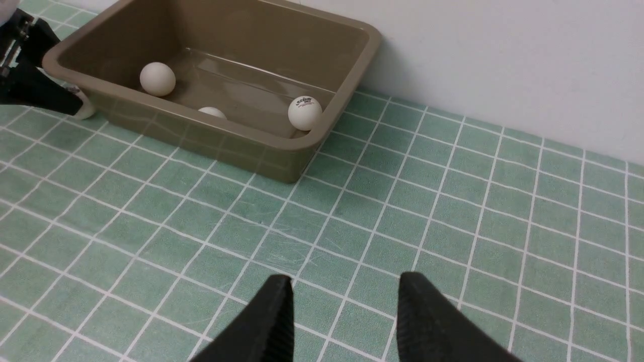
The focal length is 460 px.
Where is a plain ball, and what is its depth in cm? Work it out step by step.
Position in the image: (157, 78)
Edges: (140, 79), (175, 79)
Size in the image = 175 - 140 = 35 px
Real size: about 4.1 cm
Distance = focal length * real size / size in the image = 460 * 4.1 / 35 = 53.9 cm
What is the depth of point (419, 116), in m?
0.573
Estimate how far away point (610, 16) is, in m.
0.439
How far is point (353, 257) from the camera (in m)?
0.435
